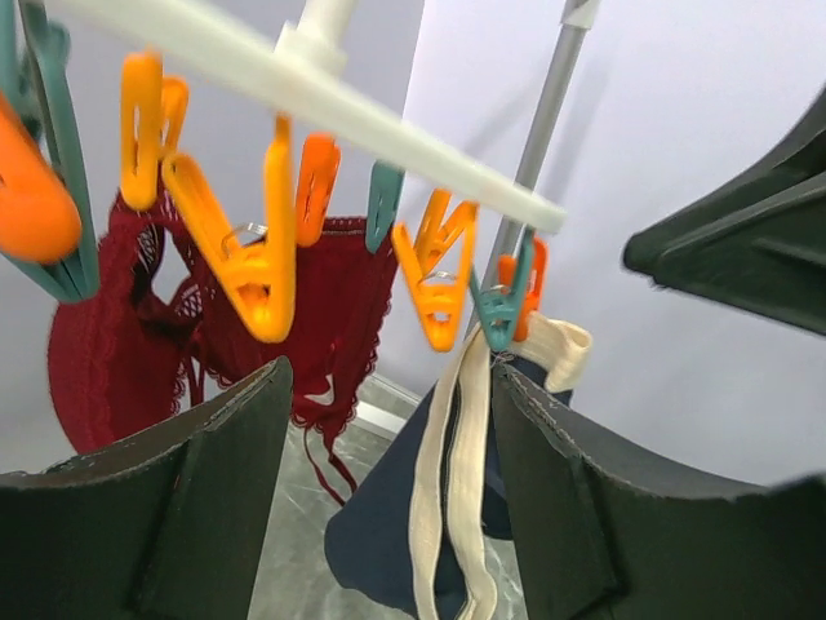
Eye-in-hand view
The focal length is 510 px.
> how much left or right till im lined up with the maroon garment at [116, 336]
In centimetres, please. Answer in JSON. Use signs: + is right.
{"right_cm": -14.0}
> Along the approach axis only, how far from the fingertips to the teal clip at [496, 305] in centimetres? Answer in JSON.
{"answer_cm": 7.6}
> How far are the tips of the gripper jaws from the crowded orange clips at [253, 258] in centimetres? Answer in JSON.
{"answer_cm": 5.1}
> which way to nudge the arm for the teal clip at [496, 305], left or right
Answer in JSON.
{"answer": "right"}
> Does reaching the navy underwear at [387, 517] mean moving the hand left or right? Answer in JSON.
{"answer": "left"}
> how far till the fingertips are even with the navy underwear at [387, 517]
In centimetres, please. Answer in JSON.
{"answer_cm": 3.0}
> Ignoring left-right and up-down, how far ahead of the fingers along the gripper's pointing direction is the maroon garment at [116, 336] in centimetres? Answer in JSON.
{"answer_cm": 6.5}
